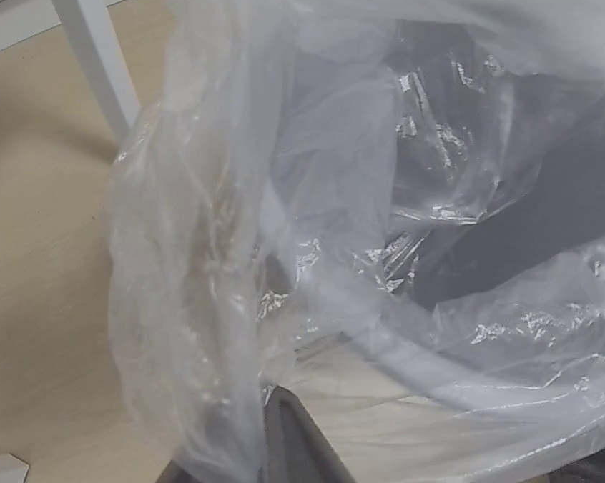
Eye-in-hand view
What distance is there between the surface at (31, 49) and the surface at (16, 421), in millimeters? 516 millimeters
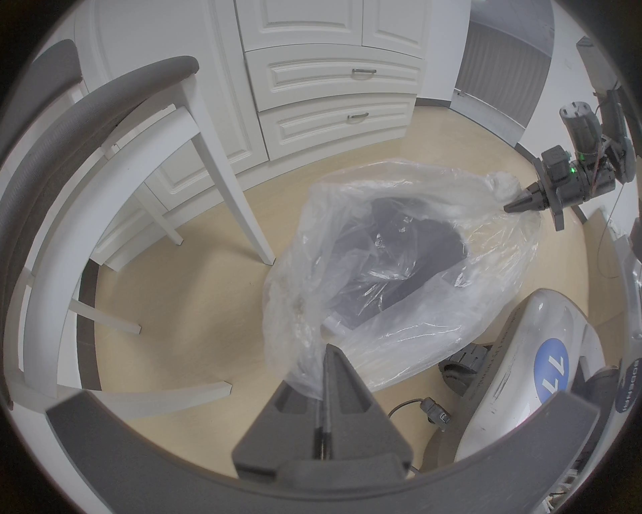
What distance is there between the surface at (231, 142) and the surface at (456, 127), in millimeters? 1762 millimeters
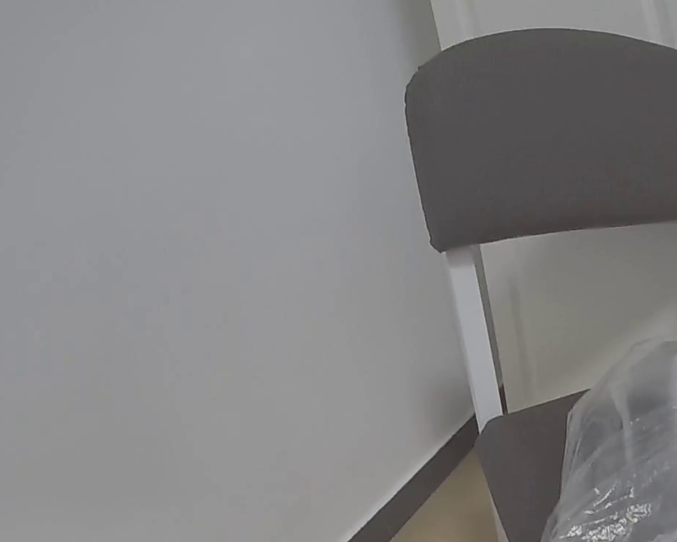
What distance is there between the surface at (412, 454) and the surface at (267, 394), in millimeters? 391 millimeters
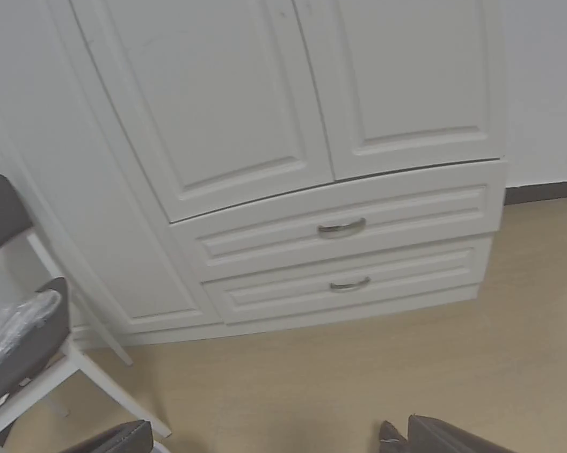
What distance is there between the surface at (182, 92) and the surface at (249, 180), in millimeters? 224 millimeters
